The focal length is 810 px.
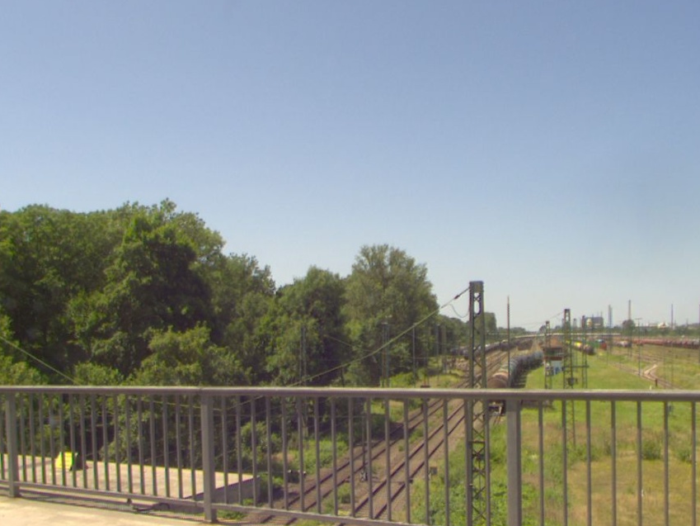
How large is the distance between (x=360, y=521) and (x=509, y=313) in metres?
17.2

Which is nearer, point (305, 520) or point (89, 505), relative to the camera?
point (89, 505)

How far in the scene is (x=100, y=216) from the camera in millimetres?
73520

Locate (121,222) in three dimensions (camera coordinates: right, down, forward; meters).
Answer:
(-20.72, -3.43, 73.09)

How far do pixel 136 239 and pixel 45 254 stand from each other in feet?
30.8

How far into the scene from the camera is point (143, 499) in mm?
6189

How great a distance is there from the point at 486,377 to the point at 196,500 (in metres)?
17.5

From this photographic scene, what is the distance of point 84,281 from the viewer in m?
71.3

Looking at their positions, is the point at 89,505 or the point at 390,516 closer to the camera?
the point at 89,505

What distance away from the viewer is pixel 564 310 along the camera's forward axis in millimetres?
63806

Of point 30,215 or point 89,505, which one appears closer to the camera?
point 89,505

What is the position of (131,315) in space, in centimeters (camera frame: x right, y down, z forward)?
(-1831, 414, 6672)

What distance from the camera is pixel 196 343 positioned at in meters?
51.1

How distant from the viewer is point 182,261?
72362 mm

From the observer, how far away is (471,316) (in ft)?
76.8

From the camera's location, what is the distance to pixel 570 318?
63871 millimetres

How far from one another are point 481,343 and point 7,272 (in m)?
53.9

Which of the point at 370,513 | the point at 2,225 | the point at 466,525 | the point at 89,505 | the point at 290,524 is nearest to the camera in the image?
the point at 89,505

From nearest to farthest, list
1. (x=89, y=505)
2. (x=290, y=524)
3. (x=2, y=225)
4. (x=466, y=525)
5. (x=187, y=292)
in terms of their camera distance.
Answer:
(x=89, y=505) → (x=466, y=525) → (x=290, y=524) → (x=2, y=225) → (x=187, y=292)

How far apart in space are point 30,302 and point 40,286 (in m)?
2.11

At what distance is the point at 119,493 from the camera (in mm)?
6393

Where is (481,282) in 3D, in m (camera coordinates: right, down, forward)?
(3.71, 0.57, 23.42)

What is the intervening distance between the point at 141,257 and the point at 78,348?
928 cm
